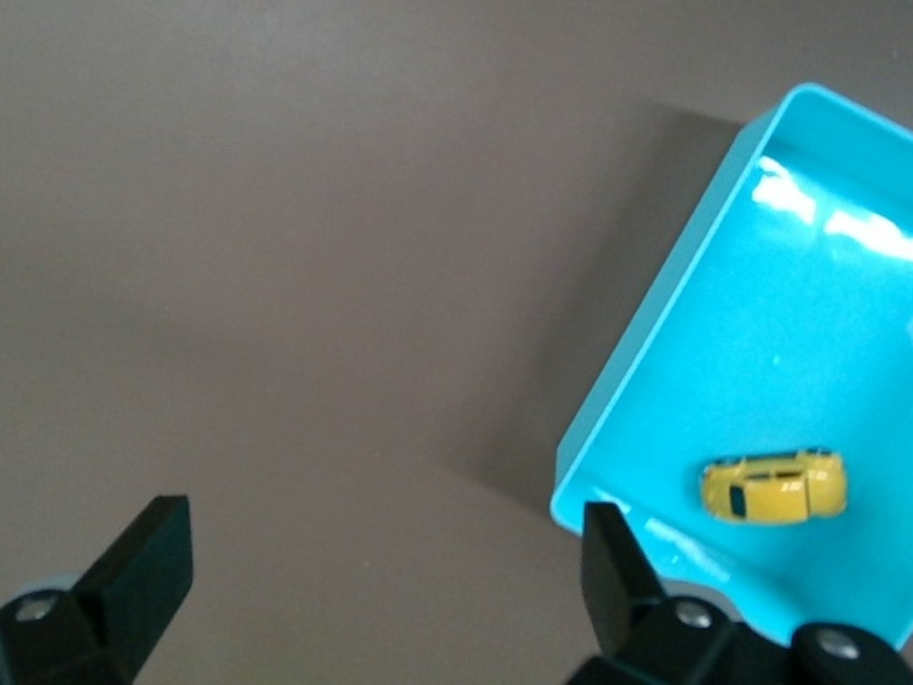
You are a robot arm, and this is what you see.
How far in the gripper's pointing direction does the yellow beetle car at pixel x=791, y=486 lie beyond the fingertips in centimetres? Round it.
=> 30 centimeters
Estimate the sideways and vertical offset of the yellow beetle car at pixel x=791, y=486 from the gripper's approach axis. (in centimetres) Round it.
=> Right 27 centimeters and down 13 centimeters
